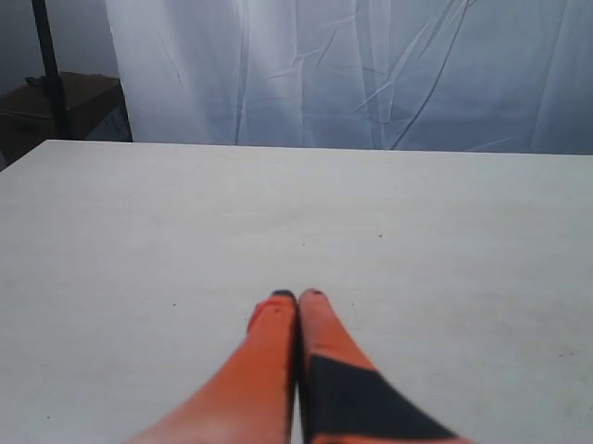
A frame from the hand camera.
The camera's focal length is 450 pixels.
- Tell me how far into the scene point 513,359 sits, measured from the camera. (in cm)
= 35.1
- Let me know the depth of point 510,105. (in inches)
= 31.4
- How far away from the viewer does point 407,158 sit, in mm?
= 676
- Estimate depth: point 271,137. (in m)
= 0.845
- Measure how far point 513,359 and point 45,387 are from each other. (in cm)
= 34.4
